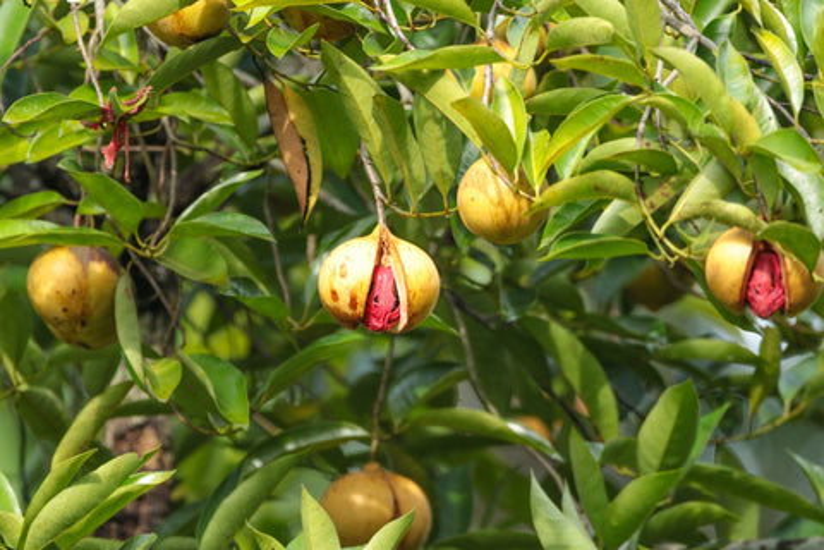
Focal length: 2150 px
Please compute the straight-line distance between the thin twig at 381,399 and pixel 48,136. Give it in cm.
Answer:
It's about 28 cm.
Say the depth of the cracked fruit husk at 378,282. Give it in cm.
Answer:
The camera is 111 cm from the cracked fruit husk at 378,282.
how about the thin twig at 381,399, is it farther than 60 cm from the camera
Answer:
yep
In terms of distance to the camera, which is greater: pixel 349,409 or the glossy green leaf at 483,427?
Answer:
pixel 349,409
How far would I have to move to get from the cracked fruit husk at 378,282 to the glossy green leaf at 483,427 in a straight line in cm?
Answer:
That's roughly 28 cm.
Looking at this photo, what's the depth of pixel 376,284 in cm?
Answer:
That's 111 cm.
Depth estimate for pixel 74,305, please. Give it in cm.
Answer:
Looks like 128 cm.
